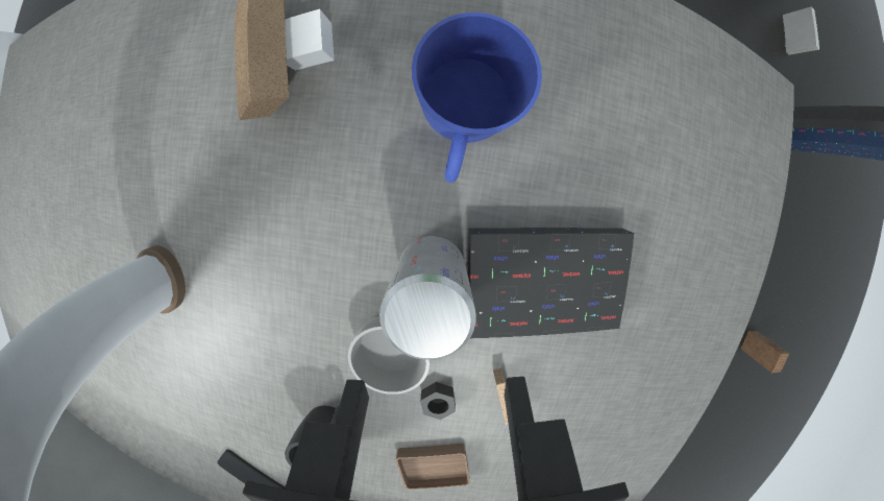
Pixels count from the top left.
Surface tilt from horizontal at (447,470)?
0 degrees
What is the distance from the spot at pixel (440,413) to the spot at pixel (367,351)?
11.4 centimetres
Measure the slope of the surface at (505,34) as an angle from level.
90 degrees
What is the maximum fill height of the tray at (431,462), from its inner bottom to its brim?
1.6 centimetres
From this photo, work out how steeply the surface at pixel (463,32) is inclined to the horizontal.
90 degrees
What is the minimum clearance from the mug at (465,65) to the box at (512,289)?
5.5 centimetres
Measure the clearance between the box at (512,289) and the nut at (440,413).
8.2 centimetres
